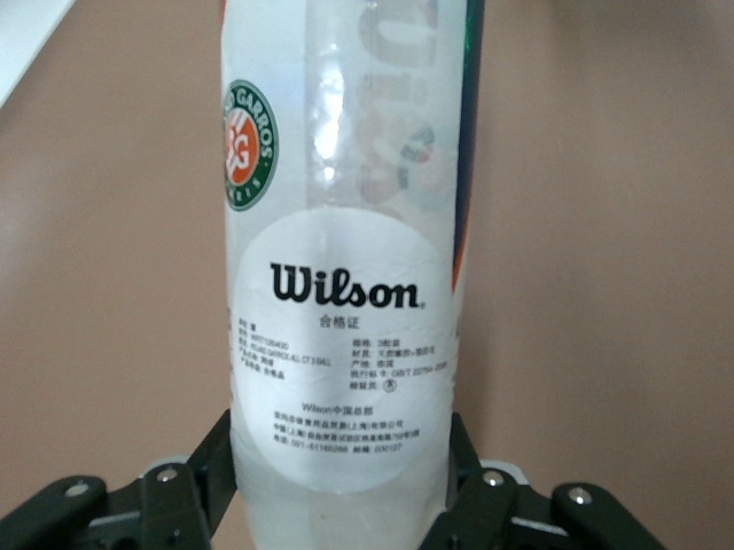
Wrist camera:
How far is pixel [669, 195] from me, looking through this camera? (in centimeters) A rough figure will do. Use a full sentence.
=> The camera is separated from pixel [669, 195] by 32 centimeters.
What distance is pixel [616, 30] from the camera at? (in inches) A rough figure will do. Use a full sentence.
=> Pixel [616, 30] appears at a camera distance of 16 inches.
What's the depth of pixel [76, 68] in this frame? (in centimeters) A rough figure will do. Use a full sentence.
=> From where the picture was taken, pixel [76, 68] is about 45 centimeters away.
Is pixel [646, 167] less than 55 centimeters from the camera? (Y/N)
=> Y
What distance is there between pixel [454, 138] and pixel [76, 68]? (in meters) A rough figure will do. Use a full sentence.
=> The distance of pixel [454, 138] from pixel [76, 68] is about 0.51 meters.
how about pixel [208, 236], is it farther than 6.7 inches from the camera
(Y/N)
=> Y
